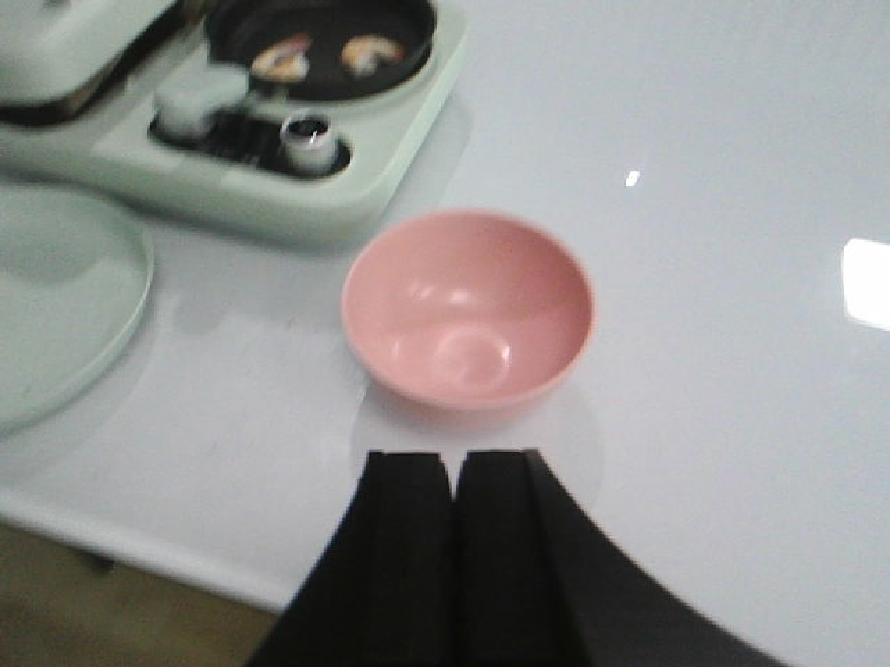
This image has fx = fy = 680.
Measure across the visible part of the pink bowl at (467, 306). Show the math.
Physical size ≈ 13.3 cm
Edges: (342, 310), (593, 310)
Apparent size = 593 - 342 = 251 px
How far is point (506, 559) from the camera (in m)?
0.085
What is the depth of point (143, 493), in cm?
35.0
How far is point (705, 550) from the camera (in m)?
0.340
